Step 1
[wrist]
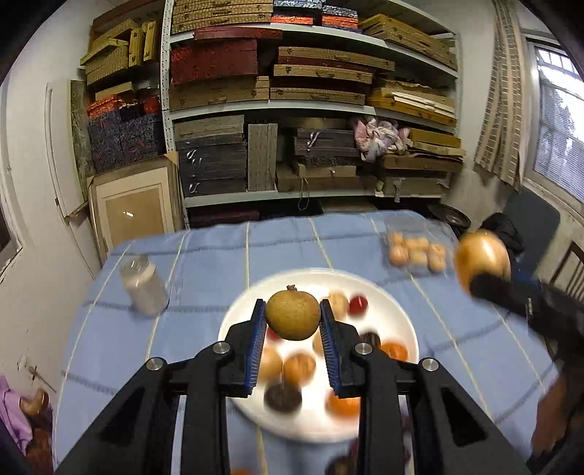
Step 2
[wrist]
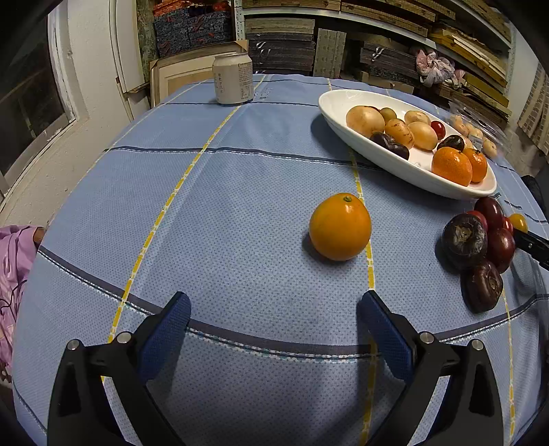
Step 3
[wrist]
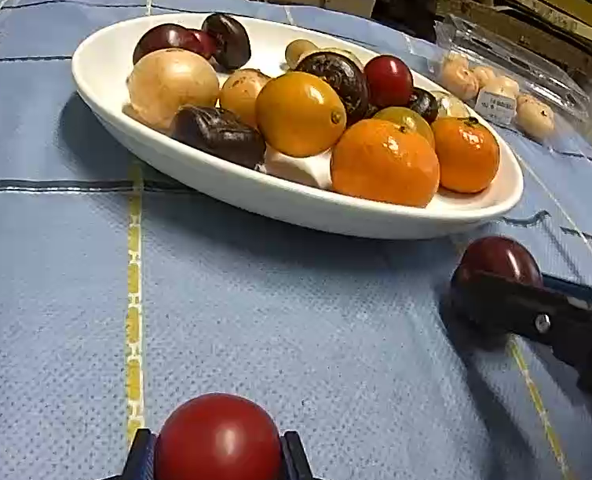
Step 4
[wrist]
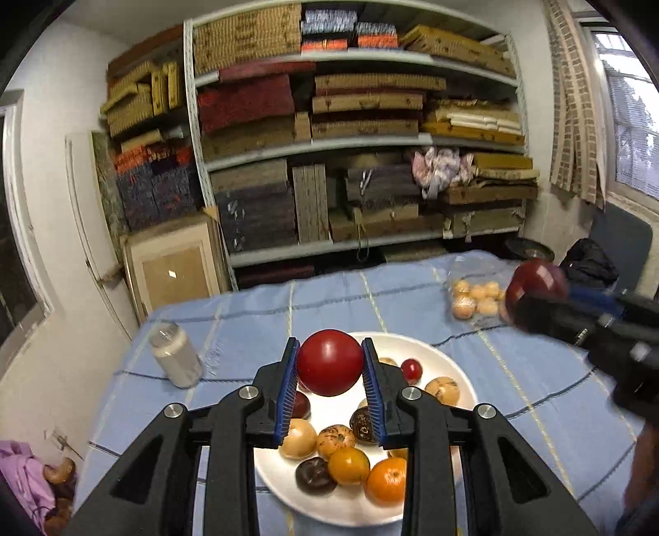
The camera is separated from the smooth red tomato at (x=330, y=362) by 10.3 centimetres.
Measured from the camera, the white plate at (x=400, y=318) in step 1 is 28.6 centimetres away.
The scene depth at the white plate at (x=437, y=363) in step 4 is 29.6 centimetres.
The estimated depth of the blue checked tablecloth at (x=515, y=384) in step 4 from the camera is 26.1 centimetres.
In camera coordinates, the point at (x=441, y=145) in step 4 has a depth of 113.2 centimetres.
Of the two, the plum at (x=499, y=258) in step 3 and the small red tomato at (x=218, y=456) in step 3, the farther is the plum.
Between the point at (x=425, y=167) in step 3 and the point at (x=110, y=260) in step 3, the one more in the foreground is the point at (x=110, y=260) in step 3.
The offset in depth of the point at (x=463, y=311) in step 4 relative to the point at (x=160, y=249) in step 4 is -70.2 centimetres.
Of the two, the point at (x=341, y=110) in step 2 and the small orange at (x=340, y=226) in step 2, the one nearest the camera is the small orange at (x=340, y=226) in step 2.
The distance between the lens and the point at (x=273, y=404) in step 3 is 14.1 centimetres.
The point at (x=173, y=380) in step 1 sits 6.3 centimetres from the camera.
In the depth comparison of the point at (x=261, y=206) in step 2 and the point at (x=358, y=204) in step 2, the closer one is the point at (x=358, y=204) in step 2.
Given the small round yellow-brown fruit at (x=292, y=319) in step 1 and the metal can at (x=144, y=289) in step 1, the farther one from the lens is the metal can.
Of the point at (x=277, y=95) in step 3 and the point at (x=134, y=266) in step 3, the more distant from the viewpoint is the point at (x=277, y=95) in step 3.
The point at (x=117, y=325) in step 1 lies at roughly 27.6 centimetres from the camera.
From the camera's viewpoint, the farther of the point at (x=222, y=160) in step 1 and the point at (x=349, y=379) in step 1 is the point at (x=222, y=160) in step 1.
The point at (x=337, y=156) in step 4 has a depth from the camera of 117.4 centimetres.
